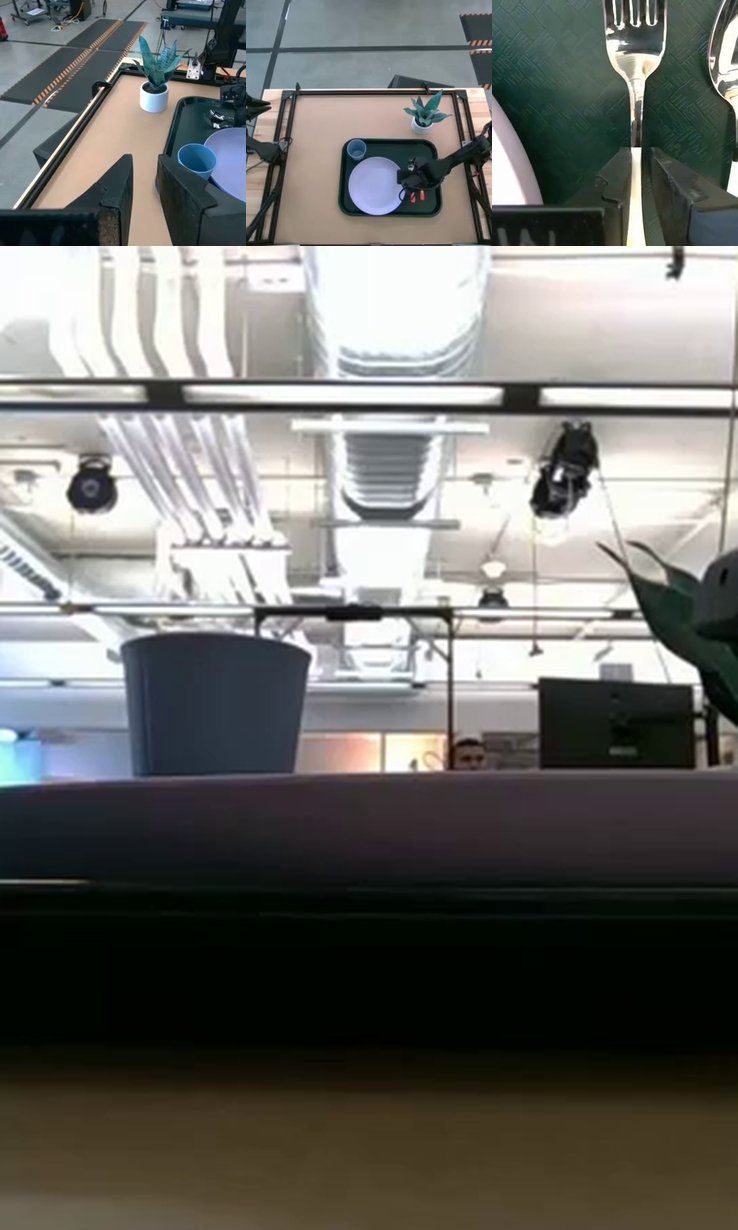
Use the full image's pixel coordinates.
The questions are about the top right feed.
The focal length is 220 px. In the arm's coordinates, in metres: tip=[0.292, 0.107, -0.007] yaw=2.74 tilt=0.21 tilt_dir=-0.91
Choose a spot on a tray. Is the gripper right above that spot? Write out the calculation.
Tray: at (543, 81)
Spot straight below the gripper: (645, 159)
Error right in the picture: about -0.054 m
Error up in the picture: about 0.036 m
Picture right, in the arm's axes = (cos(yaw), sin(yaw)) = (cos(2.74), sin(2.74)) = (-0.920, 0.391)
Picture up, in the arm's axes = (-sin(yaw), cos(yaw)) = (-0.391, -0.920)
Move = error right * picture right + error up * picture up = -0.054 * (-0.920, 0.391) + 0.036 * (-0.391, -0.920) = (0.036, -0.054) m
New position = tip + move = (0.292, 0.107) + (0.036, -0.054) = (0.328, 0.053) m
Distance to move = sqrt(0.036^2 + (-0.054)^2) = 0.065 m
Lined up (within 0.02 m)? 0.065 >= 0.02, so no
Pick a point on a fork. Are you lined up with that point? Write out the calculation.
Fork: at (634, 41)
Spot straight below the gripper: (645, 159)
Error right in the picture: about -0.007 m
Error up in the picture: about 0.054 m
Picture right, in the arm's axes = (cos(yaw), sin(yaw)) = (cos(2.74), sin(2.74)) = (-0.920, 0.391)
Picture up, in the arm's axes = (-sin(yaw), cos(yaw)) = (-0.391, -0.920)
Move = error right * picture right + error up * picture up = -0.007 * (-0.920, 0.391) + 0.054 * (-0.391, -0.920) = (-0.015, -0.052) m
New position = tip + move = (0.292, 0.107) + (-0.015, -0.052) = (0.277, 0.055) m
Distance to move = sqrt((-0.015)^2 + (-0.052)^2) = 0.054 m
Lined up (within 0.02 m)? 0.054 >= 0.02, so no
